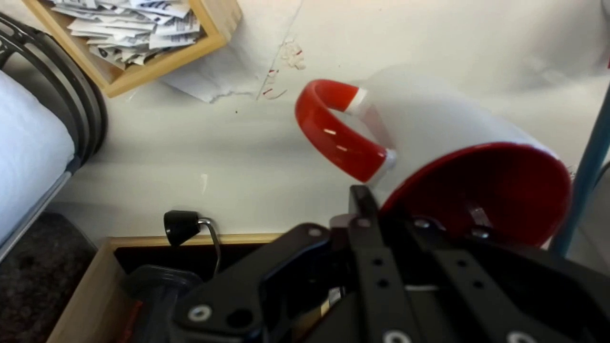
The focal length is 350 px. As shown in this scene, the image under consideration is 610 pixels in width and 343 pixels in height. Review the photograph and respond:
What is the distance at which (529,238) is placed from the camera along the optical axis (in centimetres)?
16.3

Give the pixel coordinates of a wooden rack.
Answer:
(84, 304)

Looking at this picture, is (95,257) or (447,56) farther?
(95,257)

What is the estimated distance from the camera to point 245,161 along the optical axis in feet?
1.10

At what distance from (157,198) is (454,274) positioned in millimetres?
340

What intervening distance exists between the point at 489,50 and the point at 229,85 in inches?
8.02

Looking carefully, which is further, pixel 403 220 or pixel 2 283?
pixel 2 283

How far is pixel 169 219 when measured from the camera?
364 millimetres

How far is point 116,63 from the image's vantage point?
226 mm

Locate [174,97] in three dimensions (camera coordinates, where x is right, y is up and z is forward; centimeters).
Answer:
(-11.2, 6.3, 29.3)

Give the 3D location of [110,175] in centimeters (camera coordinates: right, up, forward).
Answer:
(-19.7, -0.2, 34.9)

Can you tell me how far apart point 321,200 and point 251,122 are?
0.380 ft

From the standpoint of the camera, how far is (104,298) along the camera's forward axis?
1.242 feet

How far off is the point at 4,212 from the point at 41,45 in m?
0.12

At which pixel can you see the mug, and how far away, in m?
[428, 116], 0.153 m

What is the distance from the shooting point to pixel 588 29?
0.25 meters

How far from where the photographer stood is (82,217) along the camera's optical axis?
0.39 metres

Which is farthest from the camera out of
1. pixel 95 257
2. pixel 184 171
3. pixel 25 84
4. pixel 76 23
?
pixel 95 257

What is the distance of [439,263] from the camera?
3.82 inches
